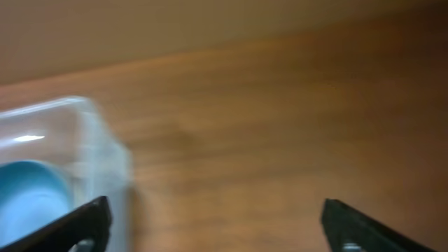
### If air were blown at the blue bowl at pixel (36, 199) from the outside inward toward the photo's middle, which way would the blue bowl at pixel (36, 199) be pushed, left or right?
Right

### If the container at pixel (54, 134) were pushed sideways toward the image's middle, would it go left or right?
Right

